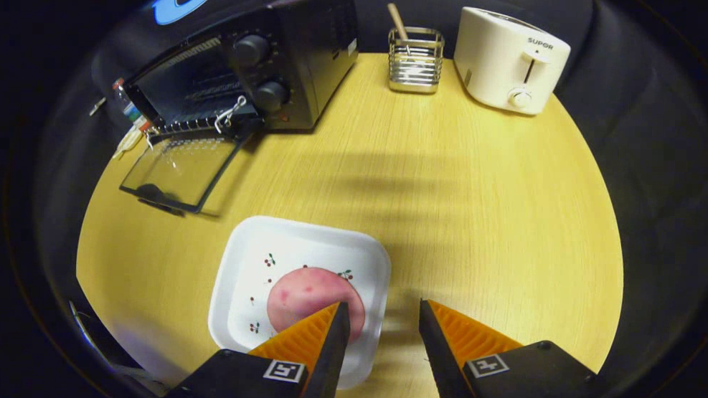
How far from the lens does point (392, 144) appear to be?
260 mm

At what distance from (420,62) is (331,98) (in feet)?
0.468

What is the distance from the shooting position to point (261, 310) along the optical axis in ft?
0.596

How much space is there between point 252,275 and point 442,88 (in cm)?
37.9

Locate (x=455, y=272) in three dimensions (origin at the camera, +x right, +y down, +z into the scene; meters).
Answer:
(0.087, 0.073, 0.182)

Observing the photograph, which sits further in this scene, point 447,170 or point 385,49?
point 385,49

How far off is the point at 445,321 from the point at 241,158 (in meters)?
0.301

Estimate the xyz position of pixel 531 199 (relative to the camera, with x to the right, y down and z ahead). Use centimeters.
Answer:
(19.2, -0.3, 20.3)

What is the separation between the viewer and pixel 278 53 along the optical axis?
0.540 ft

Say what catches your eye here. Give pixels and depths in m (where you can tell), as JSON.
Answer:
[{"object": "black toaster oven", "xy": [262, 64], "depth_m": 0.178}, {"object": "white square plate", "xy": [255, 265], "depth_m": 0.205}, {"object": "wire holder", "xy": [415, 61]}, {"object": "white pop-up toaster", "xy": [509, 61], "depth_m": 0.192}]

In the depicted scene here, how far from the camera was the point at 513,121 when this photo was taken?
263 mm

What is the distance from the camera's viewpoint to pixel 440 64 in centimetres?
26.1

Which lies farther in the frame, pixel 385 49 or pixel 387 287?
pixel 385 49

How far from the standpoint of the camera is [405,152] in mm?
252

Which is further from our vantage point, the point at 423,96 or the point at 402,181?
the point at 423,96

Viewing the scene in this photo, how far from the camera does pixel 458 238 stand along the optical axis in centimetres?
19.6

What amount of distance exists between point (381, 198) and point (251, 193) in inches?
5.79

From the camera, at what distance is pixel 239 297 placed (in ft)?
0.625
